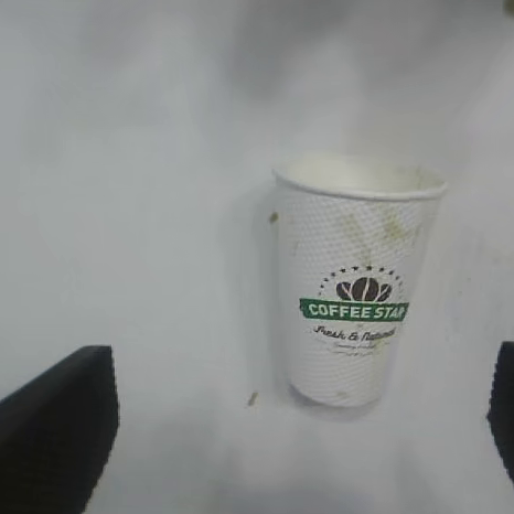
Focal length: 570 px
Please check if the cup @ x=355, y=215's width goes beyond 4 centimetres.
Yes.
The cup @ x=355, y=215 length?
12.5 centimetres.
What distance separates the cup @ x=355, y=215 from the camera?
23.2 centimetres.
